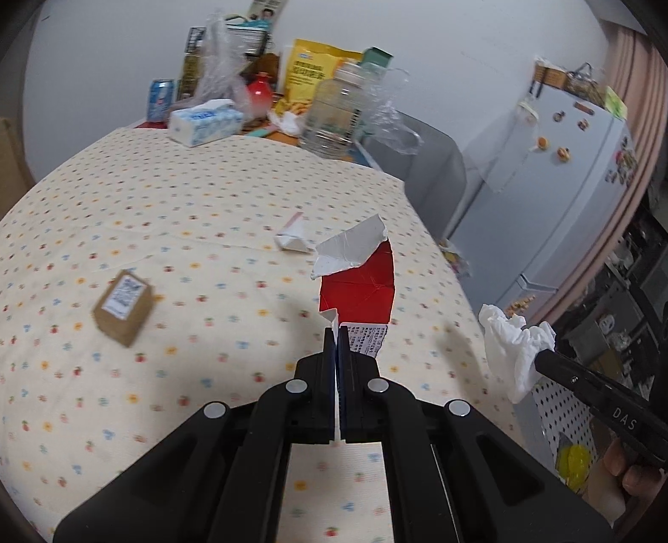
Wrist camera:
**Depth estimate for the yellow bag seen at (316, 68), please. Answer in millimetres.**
The estimated depth of the yellow bag seen at (316, 68) from the camera is 588 mm.

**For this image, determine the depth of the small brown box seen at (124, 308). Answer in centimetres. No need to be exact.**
The depth of the small brown box seen at (124, 308) is 13 cm.

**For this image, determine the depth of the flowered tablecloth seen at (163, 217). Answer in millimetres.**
The camera sees the flowered tablecloth seen at (163, 217) at a depth of 245 mm.

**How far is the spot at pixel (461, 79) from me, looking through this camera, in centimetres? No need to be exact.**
Looking through the camera, the spot at pixel (461, 79) is about 79 cm away.

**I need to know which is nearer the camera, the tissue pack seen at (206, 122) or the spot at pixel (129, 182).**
Of the spot at pixel (129, 182) and the tissue pack seen at (206, 122), the one nearer the lens is the spot at pixel (129, 182).

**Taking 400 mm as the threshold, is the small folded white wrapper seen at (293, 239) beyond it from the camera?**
no

